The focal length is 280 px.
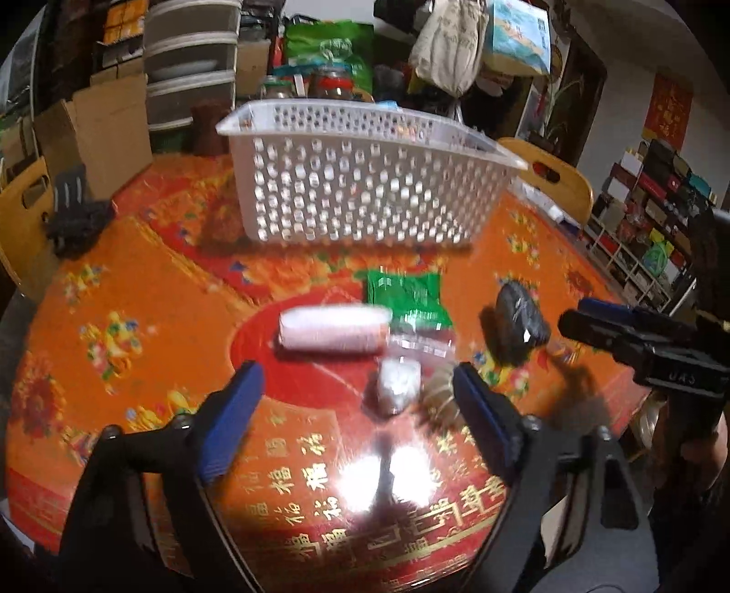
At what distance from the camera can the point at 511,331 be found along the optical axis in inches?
8.01

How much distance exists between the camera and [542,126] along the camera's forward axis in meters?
1.67

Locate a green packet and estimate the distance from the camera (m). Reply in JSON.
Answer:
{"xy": [404, 297], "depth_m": 0.234}

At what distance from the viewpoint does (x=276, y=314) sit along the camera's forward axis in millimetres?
219

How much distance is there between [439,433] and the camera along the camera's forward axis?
0.17m

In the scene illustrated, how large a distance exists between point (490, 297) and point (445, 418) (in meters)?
0.15

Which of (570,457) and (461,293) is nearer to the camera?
(570,457)

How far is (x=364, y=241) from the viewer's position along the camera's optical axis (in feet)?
0.99

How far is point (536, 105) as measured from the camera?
1.60 m

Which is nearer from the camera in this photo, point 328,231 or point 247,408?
point 247,408

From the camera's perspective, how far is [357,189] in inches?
9.07

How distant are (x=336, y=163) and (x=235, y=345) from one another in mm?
160

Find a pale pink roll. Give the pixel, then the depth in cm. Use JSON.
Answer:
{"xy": [333, 335], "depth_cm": 18.3}

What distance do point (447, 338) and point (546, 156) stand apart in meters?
0.83

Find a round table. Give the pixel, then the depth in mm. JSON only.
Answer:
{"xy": [137, 283], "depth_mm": 213}

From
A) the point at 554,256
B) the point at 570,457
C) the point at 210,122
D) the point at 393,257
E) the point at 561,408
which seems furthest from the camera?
the point at 210,122

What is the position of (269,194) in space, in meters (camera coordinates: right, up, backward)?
(-0.075, 0.080, -0.222)

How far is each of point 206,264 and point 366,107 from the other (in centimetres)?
30.3

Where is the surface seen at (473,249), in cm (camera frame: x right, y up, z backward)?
(14.6, 4.8, -33.2)

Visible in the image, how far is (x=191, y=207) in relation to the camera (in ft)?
1.04

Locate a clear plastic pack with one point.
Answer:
(422, 344)

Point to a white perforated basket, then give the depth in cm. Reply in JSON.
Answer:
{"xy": [360, 183], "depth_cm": 22.5}
